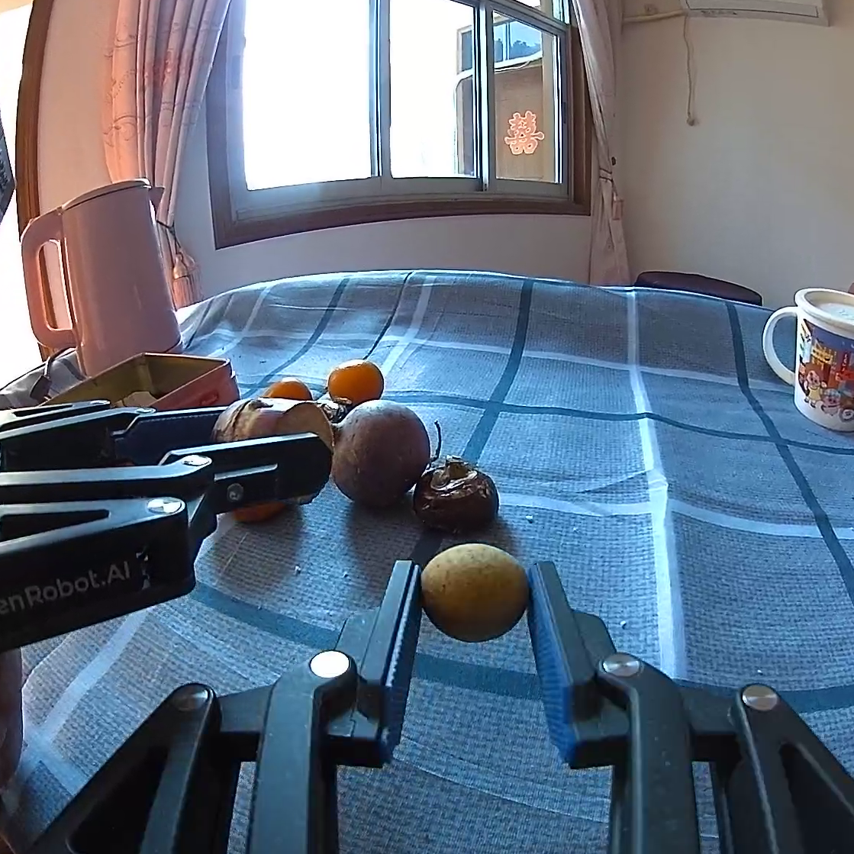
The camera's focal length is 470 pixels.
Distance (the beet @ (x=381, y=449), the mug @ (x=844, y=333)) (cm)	33
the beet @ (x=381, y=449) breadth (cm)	4
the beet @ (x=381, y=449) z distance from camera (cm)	20
